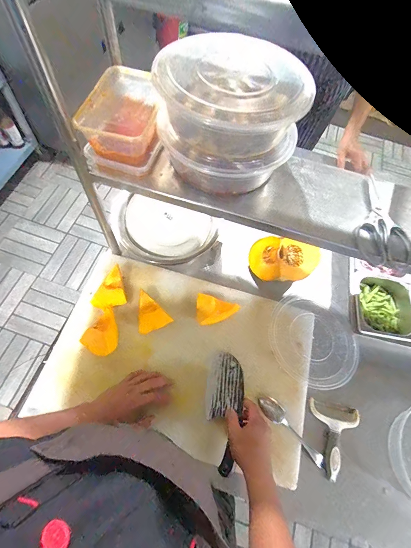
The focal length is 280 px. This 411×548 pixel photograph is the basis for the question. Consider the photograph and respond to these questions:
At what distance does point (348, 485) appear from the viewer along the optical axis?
120.3 cm

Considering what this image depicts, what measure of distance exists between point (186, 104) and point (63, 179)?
1.740 meters

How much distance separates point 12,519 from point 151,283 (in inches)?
22.58

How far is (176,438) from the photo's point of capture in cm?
59.1

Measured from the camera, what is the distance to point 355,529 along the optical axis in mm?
1181

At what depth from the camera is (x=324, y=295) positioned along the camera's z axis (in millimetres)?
815

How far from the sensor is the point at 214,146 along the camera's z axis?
0.436m

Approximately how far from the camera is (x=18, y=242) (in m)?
1.636

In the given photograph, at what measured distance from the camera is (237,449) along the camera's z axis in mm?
549

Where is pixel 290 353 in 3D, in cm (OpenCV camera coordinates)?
(21.2, 20.0, 71.0)

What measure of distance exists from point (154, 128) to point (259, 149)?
18.7cm

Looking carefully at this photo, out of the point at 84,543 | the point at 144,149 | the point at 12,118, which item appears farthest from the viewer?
the point at 12,118

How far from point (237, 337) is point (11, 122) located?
72.93 inches

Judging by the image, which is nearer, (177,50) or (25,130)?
(177,50)

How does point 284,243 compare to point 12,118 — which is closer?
point 284,243

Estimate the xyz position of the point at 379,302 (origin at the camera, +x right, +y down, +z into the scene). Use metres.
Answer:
(0.479, 0.078, 0.783)

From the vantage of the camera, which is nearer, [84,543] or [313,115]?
[84,543]

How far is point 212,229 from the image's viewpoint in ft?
2.404

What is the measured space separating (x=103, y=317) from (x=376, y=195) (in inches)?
24.71

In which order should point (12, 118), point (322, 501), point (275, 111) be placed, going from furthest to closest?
point (12, 118), point (322, 501), point (275, 111)

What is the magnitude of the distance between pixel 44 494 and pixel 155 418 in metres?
0.403

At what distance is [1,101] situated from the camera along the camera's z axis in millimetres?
1531

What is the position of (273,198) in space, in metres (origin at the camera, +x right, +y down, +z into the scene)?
(0.136, -0.151, 0.569)
